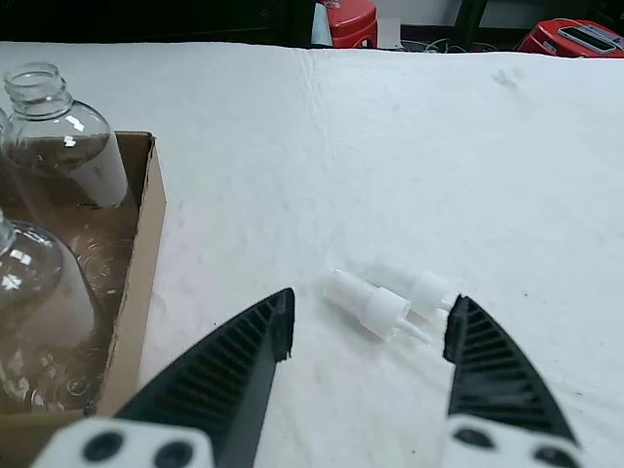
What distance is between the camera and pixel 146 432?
73mm

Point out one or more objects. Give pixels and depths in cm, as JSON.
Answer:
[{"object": "table", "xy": [487, 146], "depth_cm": 33.3}, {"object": "box", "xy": [147, 235], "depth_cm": 21.7}]

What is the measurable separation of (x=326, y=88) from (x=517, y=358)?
12.11 inches

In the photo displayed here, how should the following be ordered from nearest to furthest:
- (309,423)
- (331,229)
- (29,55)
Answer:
1. (309,423)
2. (331,229)
3. (29,55)

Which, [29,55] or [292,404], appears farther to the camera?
[29,55]

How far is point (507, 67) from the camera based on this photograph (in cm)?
41.7

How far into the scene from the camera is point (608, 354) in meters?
0.226

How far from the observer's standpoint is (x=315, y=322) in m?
0.226

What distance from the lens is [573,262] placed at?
26.5 centimetres

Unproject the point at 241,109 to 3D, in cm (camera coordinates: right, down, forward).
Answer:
(-5.0, -9.2, 34.2)

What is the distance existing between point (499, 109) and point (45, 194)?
33.5cm

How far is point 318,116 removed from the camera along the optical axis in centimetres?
34.3

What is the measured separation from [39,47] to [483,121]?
0.388m

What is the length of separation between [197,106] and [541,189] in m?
0.257

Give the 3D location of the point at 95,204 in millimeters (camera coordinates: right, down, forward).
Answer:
(-105, -13, 222)

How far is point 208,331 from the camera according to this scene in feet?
0.715

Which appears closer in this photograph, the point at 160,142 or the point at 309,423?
the point at 309,423

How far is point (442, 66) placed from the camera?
40.9 cm
